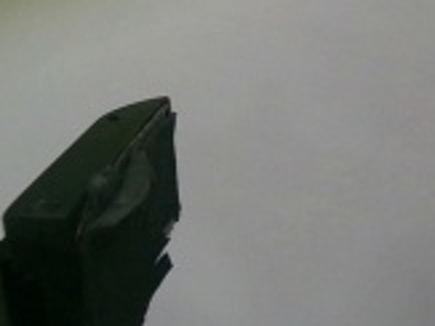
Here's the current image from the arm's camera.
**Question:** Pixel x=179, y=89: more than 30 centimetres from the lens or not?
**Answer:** no

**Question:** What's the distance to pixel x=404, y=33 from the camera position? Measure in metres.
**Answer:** about 0.180 metres

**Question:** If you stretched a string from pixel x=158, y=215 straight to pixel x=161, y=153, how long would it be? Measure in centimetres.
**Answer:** about 1.0 centimetres

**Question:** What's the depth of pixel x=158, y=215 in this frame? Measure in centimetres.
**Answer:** about 9.3 centimetres

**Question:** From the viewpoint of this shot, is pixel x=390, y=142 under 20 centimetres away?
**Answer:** yes

